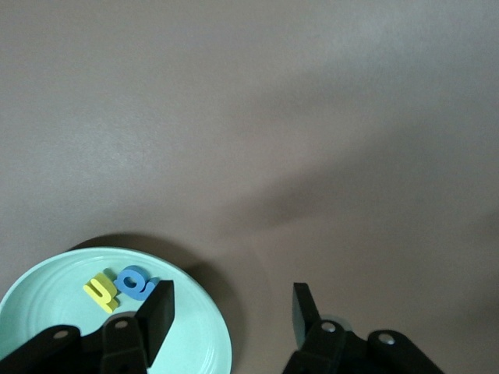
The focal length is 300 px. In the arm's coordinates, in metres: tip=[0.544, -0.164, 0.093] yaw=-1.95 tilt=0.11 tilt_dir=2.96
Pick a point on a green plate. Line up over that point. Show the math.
Green plate: at (47, 281)
Spot straight below the gripper: (237, 239)
Offset right in the picture: about -0.163 m
Offset up in the picture: about -0.032 m
Picture right, in the arm's axes = (cos(yaw), sin(yaw)) = (cos(-1.95), sin(-1.95)) = (-0.370, -0.929)
Picture up, in the arm's axes = (-sin(yaw), cos(yaw)) = (0.929, -0.370)
Move = offset right * picture right + offset up * picture up = -0.163 * (-0.370, -0.929) + (-0.032) * (0.929, -0.370) = (0.031, 0.163) m
New position = tip + move = (0.544, -0.164) + (0.031, 0.163) = (0.575, -0.001) m
Length of the move = sqrt(0.031^2 + 0.163^2) = 0.166 m
Lined up before moving (within 0.02 m)? 0.166 >= 0.02, so no
